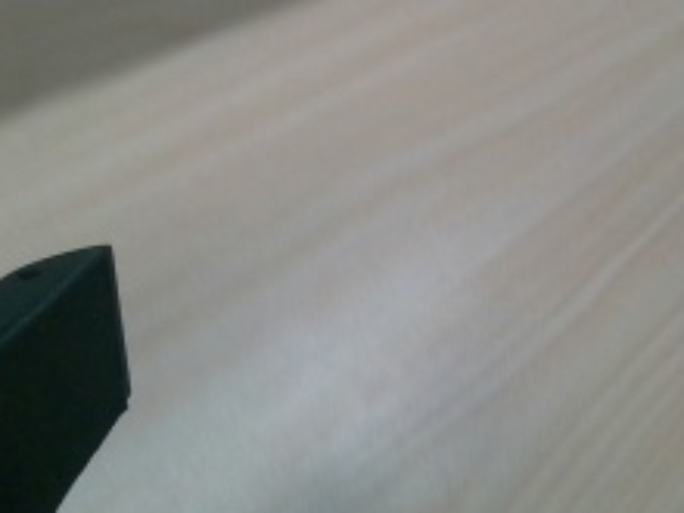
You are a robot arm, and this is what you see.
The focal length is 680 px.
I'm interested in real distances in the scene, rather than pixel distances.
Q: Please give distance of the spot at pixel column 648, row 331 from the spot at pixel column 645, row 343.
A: 0.2 in
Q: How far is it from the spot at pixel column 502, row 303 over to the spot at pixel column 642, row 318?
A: 2.1 in
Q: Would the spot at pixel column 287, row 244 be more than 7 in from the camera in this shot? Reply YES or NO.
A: YES
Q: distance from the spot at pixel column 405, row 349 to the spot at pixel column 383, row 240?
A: 1.8 in
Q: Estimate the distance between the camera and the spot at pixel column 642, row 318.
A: 9.8 in
